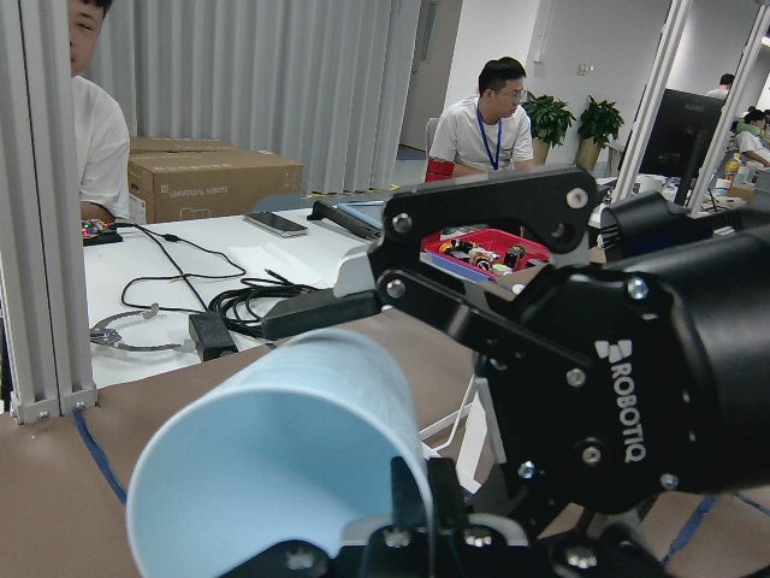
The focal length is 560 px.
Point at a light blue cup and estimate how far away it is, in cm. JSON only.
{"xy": [279, 456], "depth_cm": 18.9}
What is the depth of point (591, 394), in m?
0.16
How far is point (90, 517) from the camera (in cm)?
43.0
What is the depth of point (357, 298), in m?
0.17
